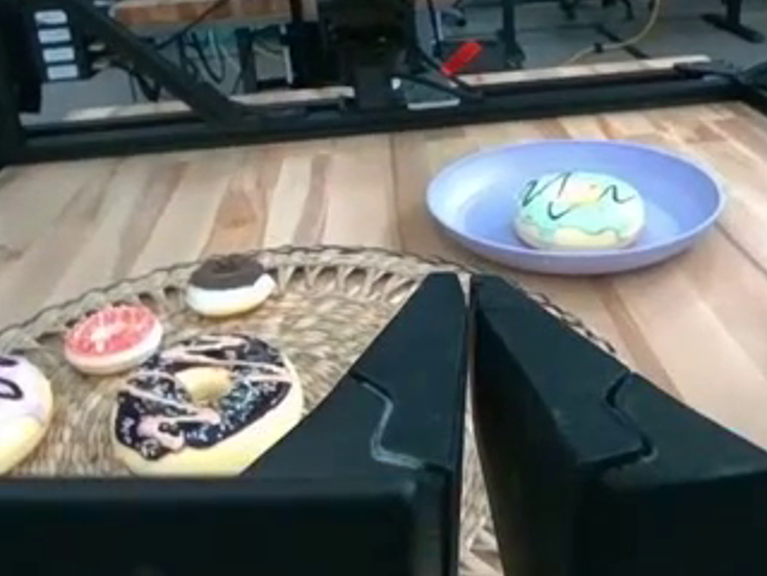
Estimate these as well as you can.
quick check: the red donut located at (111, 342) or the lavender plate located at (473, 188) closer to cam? The red donut is the nearer one.
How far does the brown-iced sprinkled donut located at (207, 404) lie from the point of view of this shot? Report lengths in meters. The camera is 0.328 meters from the brown-iced sprinkled donut located at (207, 404).
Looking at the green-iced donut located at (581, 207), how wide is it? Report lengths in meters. That'd be about 0.078 meters.
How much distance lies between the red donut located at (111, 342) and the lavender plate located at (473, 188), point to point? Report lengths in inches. Straight line: 11.1 inches.
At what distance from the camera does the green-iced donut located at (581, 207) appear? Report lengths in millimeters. Somewhere near 489 millimeters.
